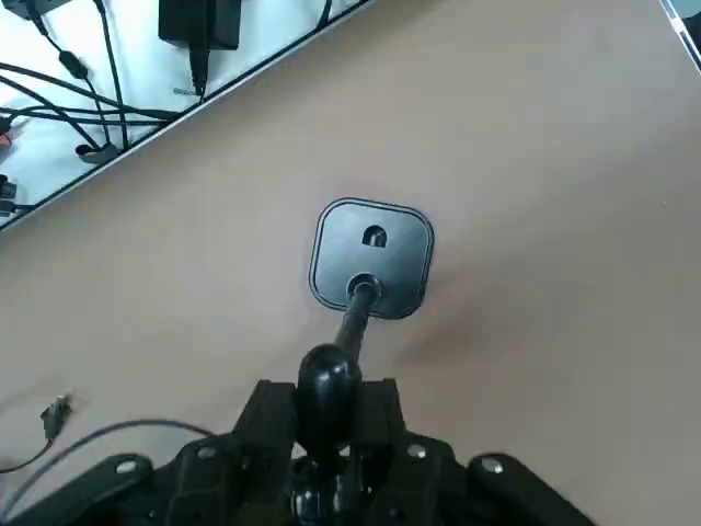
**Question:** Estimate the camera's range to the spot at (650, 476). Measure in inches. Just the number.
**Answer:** 18.0

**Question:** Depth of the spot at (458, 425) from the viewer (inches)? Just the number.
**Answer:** 18.4

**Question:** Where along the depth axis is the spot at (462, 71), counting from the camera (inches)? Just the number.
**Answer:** 17.9

